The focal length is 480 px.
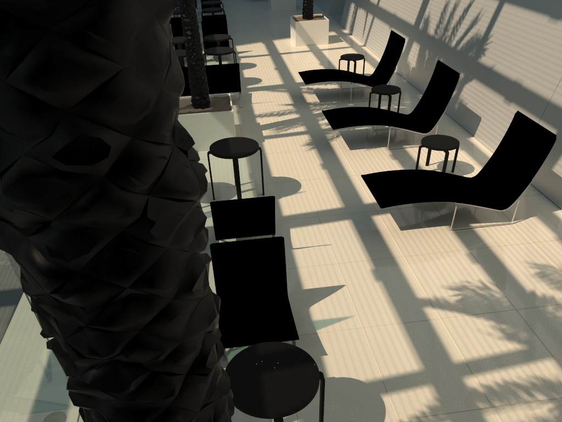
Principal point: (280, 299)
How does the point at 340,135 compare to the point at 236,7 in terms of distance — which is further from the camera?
the point at 236,7

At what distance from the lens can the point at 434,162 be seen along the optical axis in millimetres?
7783

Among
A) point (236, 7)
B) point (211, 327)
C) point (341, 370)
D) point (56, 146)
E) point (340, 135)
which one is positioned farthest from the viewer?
point (236, 7)

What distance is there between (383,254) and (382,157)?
9.45ft

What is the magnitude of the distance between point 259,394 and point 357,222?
3.78m

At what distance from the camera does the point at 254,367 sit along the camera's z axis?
3440mm

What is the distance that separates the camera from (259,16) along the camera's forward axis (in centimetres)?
1829

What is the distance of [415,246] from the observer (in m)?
5.93

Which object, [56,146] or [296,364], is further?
[296,364]

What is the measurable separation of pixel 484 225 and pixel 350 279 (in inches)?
83.4

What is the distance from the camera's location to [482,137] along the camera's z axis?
27.2 ft

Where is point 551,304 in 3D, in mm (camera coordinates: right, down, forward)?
(2844, 42, 5024)

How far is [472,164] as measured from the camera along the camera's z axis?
768cm

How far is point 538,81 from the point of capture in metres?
7.07

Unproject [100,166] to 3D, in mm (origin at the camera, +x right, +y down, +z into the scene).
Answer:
(-168, -125, 446)

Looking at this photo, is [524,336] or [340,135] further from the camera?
[340,135]

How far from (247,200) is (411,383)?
2566 mm

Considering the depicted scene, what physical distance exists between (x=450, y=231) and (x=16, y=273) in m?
5.00

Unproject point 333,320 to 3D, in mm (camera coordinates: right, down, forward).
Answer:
(547, 211, 4938)

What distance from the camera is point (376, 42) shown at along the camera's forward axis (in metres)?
13.2

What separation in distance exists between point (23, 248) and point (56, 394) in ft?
11.7

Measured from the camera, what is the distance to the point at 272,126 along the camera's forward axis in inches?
365

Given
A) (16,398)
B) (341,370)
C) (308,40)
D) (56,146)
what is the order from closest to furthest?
(56,146) → (16,398) → (341,370) → (308,40)
